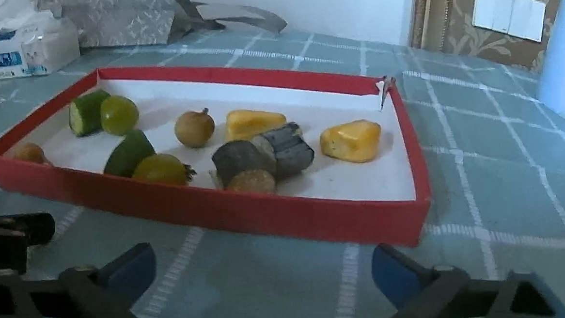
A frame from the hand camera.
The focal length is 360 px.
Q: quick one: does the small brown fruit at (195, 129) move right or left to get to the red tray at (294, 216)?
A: Right.
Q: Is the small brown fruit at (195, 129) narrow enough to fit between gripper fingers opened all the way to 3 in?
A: Yep.
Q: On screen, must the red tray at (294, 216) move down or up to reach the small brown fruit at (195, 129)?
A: Up.
